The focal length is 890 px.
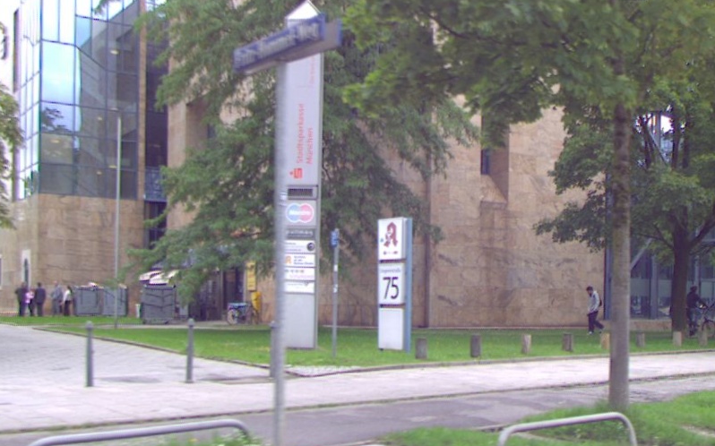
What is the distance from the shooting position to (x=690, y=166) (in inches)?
939

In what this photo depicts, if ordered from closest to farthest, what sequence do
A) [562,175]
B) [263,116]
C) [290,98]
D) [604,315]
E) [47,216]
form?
[290,98] < [562,175] < [263,116] < [604,315] < [47,216]

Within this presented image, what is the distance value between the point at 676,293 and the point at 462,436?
18868mm

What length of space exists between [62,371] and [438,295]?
67.8 ft

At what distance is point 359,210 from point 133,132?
26045 mm

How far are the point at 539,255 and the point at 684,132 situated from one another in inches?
528

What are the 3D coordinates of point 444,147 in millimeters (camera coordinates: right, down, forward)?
(2814, -2269, 28319)

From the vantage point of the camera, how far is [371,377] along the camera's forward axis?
13.9m

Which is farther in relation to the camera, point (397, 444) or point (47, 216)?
point (47, 216)

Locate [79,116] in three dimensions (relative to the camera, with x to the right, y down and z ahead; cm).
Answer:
(-1517, -551, 5034)

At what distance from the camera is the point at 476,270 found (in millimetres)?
35117

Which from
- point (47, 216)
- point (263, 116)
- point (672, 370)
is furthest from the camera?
point (47, 216)

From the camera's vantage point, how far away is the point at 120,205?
49.4 meters

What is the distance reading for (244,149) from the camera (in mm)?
24890

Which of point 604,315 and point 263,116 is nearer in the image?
point 263,116

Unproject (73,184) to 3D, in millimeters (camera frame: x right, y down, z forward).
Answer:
(-14951, -1850, 48193)

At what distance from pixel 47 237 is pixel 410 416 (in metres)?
40.9

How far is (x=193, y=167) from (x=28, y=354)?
7.92 meters

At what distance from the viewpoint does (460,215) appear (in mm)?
34830

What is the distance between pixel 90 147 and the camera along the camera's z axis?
4907 centimetres

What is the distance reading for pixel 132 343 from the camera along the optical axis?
22263 millimetres

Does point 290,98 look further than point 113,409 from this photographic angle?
No

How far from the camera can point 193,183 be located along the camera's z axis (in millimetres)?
24844
